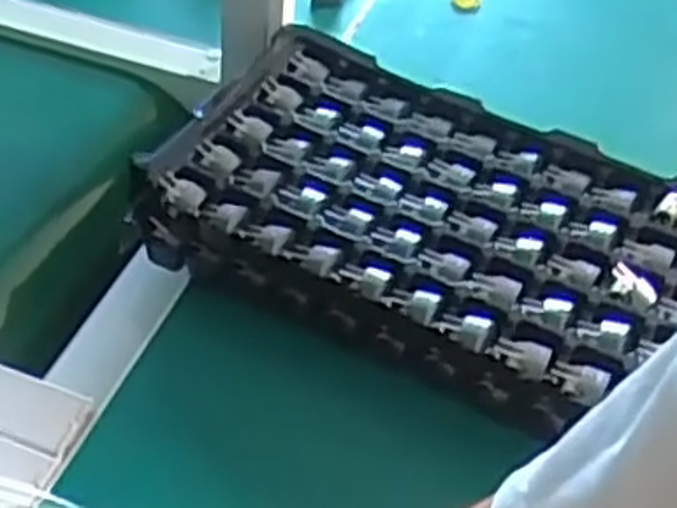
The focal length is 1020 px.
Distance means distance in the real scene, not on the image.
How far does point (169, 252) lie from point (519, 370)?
0.235 meters

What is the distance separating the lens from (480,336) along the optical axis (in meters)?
0.559

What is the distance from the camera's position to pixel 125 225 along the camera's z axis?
0.658m

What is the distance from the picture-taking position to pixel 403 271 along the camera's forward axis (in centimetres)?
59.5

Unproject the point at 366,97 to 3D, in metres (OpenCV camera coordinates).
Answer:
(0.019, -0.108, 0.703)

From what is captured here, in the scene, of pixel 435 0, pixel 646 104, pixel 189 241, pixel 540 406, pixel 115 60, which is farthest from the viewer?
pixel 646 104

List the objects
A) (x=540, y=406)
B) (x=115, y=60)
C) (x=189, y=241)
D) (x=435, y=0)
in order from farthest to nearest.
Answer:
(x=435, y=0) → (x=115, y=60) → (x=189, y=241) → (x=540, y=406)

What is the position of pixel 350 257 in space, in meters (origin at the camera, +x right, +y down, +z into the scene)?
(0.007, 0.002, 0.599)

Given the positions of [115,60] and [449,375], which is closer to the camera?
[449,375]

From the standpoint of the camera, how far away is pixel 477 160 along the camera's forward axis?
667 mm

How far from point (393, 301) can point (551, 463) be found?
219mm

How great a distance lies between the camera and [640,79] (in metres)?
1.120

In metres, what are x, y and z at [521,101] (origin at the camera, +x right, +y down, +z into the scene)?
(0.188, -0.157, 1.051)

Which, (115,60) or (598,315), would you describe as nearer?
(598,315)

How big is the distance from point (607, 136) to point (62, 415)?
0.807 metres

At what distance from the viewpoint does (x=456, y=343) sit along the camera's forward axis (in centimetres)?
56.8

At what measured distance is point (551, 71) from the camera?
40.76 inches

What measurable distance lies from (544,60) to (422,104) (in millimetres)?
354

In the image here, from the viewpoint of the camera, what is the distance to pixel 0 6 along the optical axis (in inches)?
33.97

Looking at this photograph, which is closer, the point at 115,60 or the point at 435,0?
the point at 115,60

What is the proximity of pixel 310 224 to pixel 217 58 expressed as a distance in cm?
25.5

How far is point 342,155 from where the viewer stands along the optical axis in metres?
0.655

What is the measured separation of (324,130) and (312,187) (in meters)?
0.056
